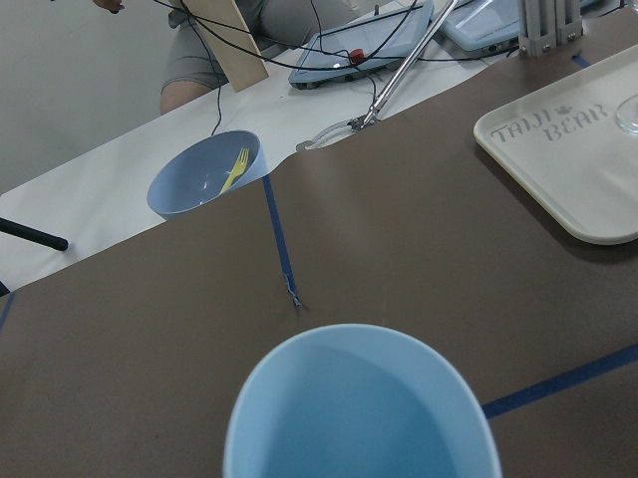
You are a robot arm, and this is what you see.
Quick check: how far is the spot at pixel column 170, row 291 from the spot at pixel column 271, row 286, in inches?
5.2
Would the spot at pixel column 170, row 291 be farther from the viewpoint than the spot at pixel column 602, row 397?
yes
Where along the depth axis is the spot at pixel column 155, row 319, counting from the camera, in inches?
19.7
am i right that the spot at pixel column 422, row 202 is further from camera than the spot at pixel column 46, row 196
no
